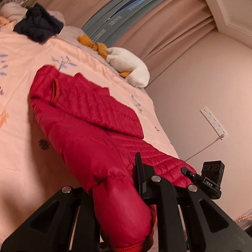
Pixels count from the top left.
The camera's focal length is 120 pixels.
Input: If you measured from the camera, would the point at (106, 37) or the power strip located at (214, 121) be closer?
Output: the power strip located at (214, 121)
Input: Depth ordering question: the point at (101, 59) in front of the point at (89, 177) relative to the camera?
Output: no
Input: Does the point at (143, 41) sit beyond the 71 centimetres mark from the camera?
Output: yes
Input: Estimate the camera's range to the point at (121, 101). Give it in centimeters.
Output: 70.2 centimetres
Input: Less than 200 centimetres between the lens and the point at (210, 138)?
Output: yes
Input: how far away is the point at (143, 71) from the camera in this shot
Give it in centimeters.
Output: 97.5 centimetres
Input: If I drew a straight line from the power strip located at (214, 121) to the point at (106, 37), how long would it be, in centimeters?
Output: 154.3 centimetres
